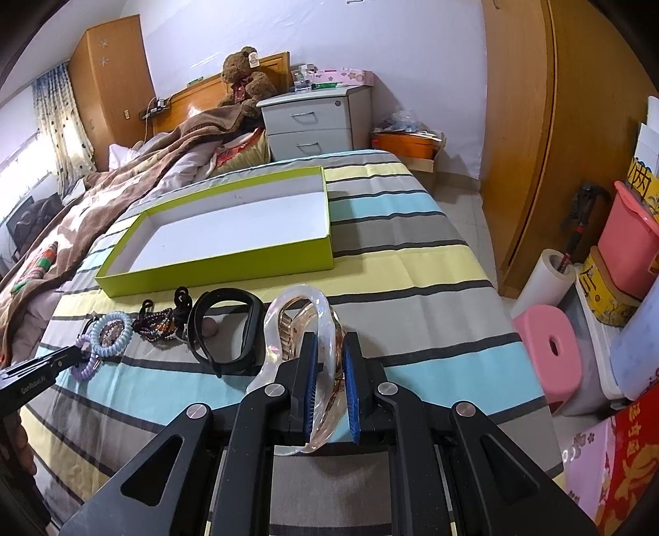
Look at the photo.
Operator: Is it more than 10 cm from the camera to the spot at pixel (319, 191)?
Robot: Yes
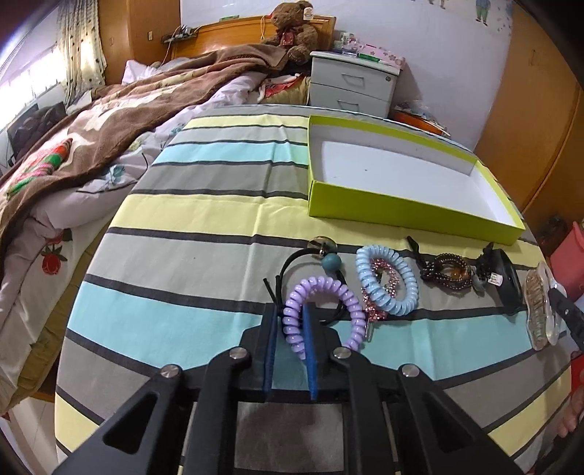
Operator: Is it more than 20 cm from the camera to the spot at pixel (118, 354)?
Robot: No
